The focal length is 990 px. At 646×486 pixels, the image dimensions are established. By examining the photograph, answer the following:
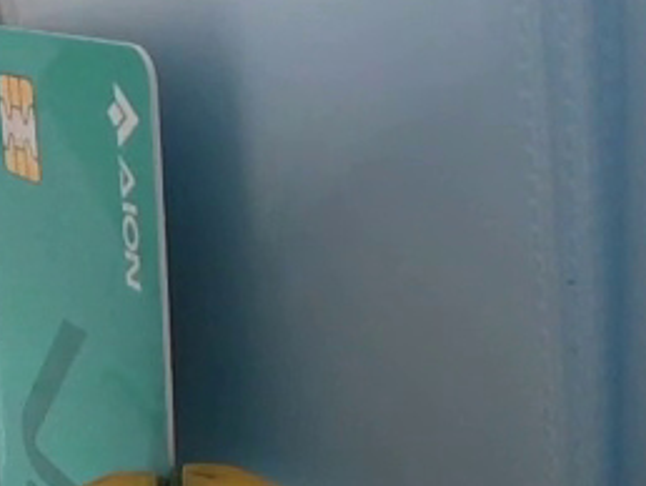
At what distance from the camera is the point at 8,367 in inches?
4.62

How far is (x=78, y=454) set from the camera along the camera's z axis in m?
0.110

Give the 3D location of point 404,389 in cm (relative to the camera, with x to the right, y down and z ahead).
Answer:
(0.7, 1.4, 9.8)

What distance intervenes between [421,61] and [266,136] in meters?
0.017

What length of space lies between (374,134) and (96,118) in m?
0.026

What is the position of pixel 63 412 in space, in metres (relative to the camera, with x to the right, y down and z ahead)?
(-0.029, 0.019, 0.110)

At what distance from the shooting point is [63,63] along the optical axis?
94 mm

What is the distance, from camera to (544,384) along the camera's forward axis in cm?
9.2

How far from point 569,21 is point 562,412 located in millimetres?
34

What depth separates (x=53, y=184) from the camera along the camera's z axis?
10.0 cm

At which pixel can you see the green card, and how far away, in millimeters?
(61, 289), 104 millimeters

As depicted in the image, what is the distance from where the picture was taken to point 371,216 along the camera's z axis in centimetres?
9.3

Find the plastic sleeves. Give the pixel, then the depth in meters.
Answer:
[364,269], 0.095 meters

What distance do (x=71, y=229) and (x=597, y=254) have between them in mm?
50

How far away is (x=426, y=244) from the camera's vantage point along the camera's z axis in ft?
0.301

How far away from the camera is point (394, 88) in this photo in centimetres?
8.9
